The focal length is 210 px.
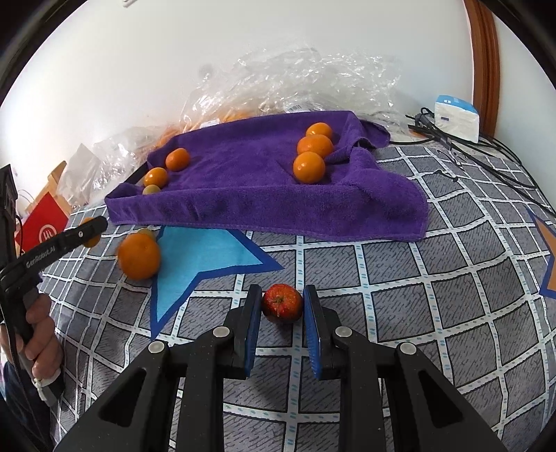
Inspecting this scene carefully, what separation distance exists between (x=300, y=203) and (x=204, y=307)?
9.9 cm

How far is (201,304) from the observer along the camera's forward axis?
13.9cm

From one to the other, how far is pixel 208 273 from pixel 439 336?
165 millimetres

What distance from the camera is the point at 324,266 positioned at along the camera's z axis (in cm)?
14.3

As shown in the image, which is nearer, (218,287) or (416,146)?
(218,287)

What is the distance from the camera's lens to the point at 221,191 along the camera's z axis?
0.16 metres

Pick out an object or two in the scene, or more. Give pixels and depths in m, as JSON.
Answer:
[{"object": "small red fruit", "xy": [281, 303], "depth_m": 0.106}]

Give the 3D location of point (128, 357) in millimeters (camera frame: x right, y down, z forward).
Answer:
(-116, 91, 110)

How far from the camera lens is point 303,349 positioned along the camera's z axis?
105 millimetres

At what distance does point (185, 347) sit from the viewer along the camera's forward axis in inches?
2.75

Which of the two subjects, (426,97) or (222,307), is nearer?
(222,307)

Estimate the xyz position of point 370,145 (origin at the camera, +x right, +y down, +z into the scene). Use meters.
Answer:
(0.104, -0.107, 0.222)

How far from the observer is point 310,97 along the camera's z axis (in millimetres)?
304

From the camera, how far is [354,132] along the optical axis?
0.20m

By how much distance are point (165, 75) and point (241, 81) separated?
0.733 feet

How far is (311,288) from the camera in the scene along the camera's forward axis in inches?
4.41

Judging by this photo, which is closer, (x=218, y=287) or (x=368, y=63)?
(x=218, y=287)

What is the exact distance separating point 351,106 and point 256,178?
0.24 m
